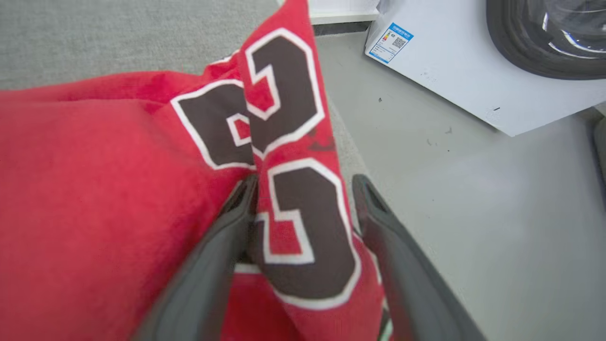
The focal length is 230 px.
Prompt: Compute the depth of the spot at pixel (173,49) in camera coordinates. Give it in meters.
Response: Maybe 0.125m.

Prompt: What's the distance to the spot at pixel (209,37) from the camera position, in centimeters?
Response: About 13.8cm.

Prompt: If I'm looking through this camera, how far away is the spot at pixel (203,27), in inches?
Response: That's 5.5in.

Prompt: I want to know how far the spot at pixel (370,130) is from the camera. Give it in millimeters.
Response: Estimated at 570mm.

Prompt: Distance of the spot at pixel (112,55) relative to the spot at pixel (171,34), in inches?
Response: It's about 1.3in.

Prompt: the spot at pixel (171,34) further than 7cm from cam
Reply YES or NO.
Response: YES

